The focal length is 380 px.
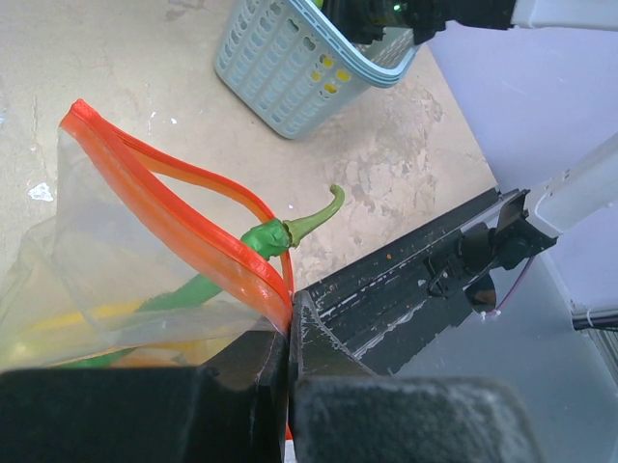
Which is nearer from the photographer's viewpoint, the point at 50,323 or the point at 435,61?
the point at 50,323

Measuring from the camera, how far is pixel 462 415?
0.03m

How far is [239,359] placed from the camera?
0.08m

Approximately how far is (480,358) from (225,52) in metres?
0.55

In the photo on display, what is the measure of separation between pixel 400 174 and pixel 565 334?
48.4cm

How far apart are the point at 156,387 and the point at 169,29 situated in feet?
1.69

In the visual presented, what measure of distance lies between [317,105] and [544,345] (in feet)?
1.98

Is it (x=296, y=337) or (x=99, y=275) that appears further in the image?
(x=99, y=275)

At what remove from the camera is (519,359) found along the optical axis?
62.6 cm

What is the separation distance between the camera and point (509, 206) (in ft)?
1.80

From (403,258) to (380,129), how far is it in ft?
0.72

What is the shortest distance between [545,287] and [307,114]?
61.9 centimetres

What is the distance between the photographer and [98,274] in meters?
0.29

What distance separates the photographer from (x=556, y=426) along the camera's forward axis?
625 millimetres

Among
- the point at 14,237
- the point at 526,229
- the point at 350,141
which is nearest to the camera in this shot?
the point at 14,237

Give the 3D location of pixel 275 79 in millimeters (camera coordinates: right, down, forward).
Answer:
(-44, -177, 427)

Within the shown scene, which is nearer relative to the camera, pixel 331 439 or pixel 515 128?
pixel 331 439

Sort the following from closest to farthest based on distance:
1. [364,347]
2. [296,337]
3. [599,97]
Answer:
[296,337], [364,347], [599,97]

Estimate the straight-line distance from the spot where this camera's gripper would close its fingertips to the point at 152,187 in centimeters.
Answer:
6.7

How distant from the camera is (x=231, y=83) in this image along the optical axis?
1.506ft

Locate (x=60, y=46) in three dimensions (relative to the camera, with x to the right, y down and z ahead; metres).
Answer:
(-0.252, -0.187, 0.369)

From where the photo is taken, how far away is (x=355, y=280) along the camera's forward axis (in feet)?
1.61

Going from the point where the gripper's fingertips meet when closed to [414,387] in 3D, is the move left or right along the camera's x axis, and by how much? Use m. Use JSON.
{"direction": "right", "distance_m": 0.017}

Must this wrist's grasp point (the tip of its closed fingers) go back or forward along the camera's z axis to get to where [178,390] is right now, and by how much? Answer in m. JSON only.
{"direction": "back", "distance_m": 0.116}

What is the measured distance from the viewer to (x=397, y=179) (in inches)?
23.75

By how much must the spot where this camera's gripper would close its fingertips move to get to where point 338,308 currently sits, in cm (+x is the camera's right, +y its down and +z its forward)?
(3.8, 6.5, 31.0)

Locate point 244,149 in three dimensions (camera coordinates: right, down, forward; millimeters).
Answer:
(-84, -103, 455)
